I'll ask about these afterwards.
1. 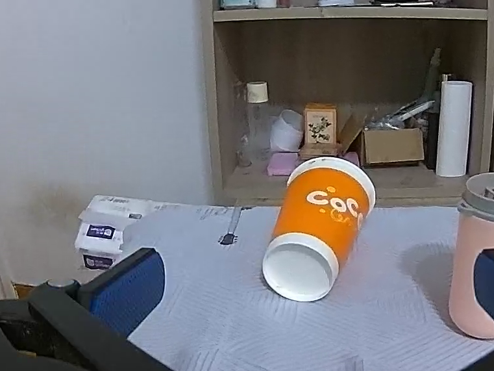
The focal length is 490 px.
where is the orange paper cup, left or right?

right

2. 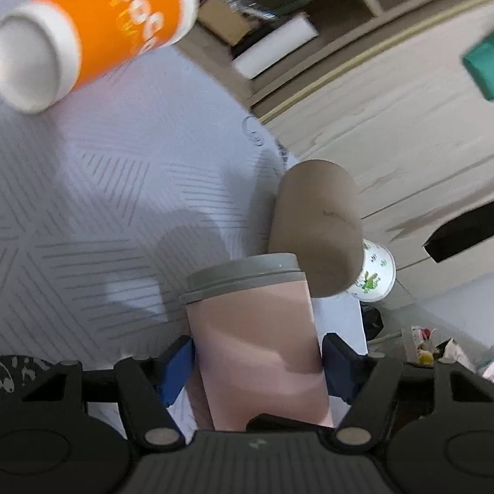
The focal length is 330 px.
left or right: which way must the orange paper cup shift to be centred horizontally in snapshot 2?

right

